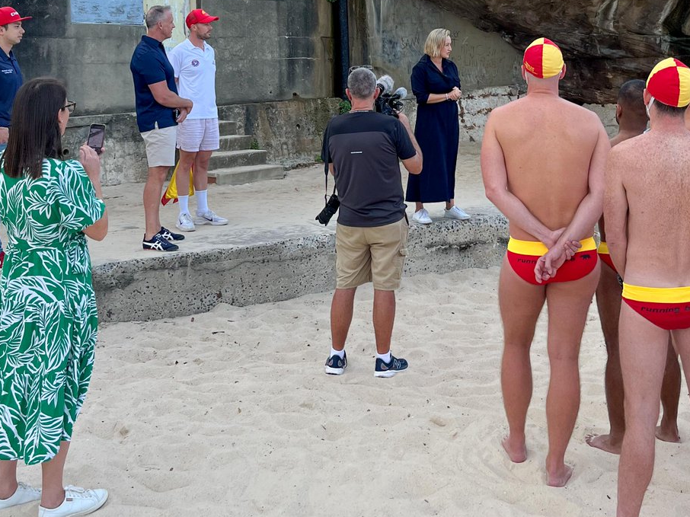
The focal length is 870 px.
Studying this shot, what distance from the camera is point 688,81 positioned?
3.15m

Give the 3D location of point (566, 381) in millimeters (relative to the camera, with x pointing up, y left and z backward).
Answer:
(-533, -956, -3765)

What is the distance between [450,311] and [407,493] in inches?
114

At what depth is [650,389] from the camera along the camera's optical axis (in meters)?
3.25

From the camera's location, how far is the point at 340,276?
5251 millimetres

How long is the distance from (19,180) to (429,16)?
10.3 metres

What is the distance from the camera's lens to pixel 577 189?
3641mm

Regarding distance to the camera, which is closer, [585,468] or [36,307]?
[36,307]

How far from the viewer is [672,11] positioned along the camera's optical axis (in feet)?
40.0

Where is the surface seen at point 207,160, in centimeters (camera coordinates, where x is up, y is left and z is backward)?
(81, 114, -725)

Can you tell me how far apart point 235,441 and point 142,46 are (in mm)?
3385

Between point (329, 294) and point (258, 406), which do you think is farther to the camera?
point (329, 294)

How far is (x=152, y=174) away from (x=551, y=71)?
3668 millimetres

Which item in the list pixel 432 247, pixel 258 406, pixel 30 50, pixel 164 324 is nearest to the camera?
pixel 258 406

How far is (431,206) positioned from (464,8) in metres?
5.62

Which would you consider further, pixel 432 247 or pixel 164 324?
pixel 432 247

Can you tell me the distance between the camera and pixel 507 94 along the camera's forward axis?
13746mm

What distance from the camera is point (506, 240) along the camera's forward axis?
7922 mm

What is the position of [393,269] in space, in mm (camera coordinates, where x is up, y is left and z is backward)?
(-63, -285, -5141)

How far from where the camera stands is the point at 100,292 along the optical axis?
599 centimetres

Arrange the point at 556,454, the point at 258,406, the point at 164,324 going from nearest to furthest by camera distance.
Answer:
the point at 556,454
the point at 258,406
the point at 164,324

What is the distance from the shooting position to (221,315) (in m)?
6.39

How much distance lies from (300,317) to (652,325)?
11.6 feet
